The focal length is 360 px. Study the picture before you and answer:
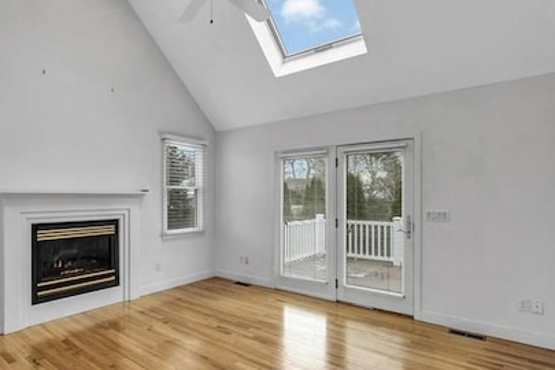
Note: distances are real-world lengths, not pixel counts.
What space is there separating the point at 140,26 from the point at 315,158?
2.97 meters

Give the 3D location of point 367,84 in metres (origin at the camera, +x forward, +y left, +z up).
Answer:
(4.35, -0.98, 1.14)

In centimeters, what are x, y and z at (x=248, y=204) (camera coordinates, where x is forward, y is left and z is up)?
(549, 48, -32)

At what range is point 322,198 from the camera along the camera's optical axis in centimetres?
494

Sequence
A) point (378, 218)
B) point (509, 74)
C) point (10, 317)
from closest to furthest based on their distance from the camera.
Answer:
point (10, 317) → point (509, 74) → point (378, 218)

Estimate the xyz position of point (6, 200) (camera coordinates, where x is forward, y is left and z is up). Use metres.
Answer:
(3.13, 2.70, -0.16)

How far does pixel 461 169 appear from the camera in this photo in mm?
4021

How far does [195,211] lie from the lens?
553 centimetres

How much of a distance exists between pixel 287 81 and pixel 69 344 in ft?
12.6

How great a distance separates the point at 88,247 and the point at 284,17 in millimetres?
3634

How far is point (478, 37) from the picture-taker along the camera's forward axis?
3637 millimetres

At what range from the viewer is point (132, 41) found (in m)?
4.50

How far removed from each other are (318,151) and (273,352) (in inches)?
107

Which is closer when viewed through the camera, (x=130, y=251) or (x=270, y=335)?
(x=270, y=335)

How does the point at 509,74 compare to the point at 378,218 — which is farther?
the point at 378,218

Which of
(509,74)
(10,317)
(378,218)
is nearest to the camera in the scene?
(10,317)

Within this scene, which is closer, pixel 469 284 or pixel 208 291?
pixel 469 284

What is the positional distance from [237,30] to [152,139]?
1.81m

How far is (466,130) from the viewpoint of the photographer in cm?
401

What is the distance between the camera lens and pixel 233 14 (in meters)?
4.12

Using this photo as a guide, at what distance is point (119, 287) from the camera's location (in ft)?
13.9

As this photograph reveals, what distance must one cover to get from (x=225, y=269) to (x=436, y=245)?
10.1 ft

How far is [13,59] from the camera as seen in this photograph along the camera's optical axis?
3269 millimetres
